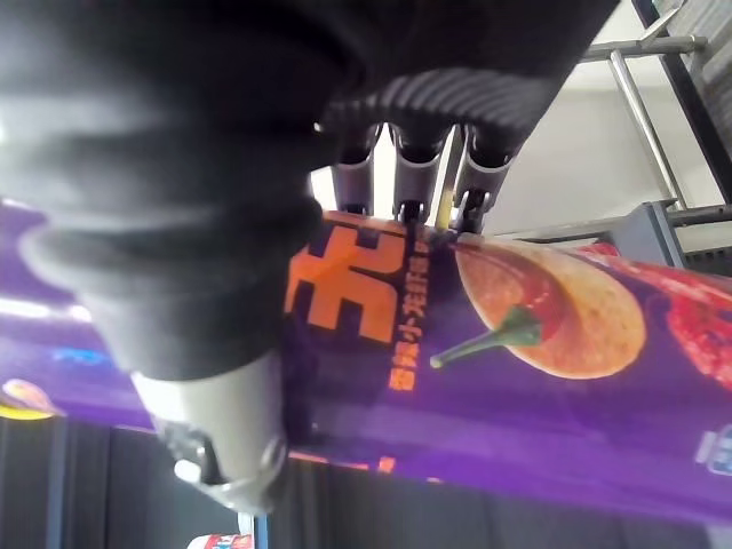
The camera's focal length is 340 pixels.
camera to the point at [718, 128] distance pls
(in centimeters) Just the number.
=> 74.2
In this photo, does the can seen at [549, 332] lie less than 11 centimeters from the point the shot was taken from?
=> yes
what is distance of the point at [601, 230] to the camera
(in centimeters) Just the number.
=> 66.4
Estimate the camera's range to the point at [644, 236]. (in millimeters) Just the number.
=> 622
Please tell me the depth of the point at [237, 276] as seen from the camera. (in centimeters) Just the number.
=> 5.3
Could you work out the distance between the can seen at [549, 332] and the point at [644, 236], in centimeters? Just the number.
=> 72.0
